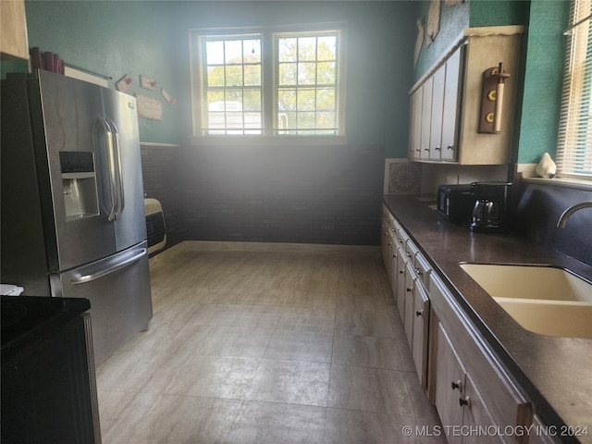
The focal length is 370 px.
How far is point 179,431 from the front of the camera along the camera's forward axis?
1.77 metres

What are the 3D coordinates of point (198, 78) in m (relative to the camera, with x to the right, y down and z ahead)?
(-1.32, -1.95, 5.01)

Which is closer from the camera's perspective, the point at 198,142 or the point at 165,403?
the point at 165,403

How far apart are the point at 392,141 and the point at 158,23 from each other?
10.6 ft

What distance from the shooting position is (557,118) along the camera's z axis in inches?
84.1

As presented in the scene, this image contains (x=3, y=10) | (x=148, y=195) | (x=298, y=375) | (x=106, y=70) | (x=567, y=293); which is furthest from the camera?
(x=148, y=195)

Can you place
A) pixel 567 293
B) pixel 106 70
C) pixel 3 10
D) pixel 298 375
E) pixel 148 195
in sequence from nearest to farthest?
pixel 3 10 → pixel 567 293 → pixel 298 375 → pixel 106 70 → pixel 148 195

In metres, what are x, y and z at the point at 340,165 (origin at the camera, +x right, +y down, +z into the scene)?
(0.58, -0.74, 4.82)

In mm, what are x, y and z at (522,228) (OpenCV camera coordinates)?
(1371, 36, 2244)

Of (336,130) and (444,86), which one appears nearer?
(444,86)

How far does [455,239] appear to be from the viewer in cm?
215

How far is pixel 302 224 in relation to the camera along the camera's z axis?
5.03 metres

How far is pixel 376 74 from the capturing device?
4660 mm

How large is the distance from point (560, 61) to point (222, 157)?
152 inches

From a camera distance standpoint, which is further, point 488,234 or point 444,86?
point 444,86

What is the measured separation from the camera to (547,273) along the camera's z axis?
1.63 metres

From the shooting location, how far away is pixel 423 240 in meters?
2.10

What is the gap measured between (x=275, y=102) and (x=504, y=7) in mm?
3130

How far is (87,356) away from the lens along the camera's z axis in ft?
3.92

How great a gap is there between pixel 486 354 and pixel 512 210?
1593 millimetres

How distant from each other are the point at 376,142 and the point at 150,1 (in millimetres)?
3159

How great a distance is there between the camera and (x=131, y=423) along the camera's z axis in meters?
1.83

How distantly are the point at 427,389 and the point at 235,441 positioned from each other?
96 cm
